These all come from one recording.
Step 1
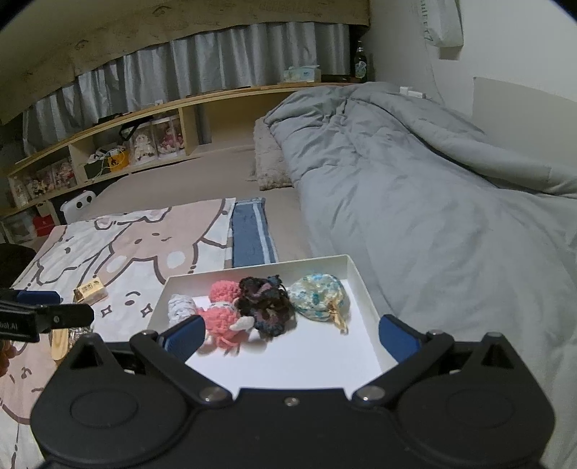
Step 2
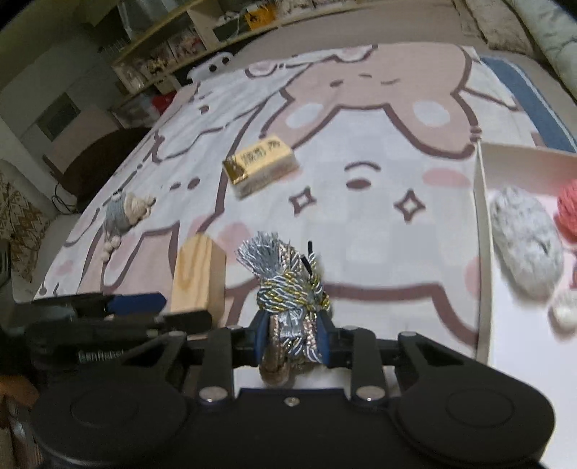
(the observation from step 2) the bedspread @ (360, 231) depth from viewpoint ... 0.22 meters
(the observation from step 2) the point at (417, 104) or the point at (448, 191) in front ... the point at (448, 191)
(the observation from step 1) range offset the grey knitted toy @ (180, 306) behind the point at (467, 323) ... 0.16 meters
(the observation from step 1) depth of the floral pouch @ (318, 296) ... 0.39 meters
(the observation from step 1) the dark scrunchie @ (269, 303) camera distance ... 0.37 meters
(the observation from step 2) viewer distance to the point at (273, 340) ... 0.12 meters
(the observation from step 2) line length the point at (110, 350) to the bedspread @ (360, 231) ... 0.20 meters
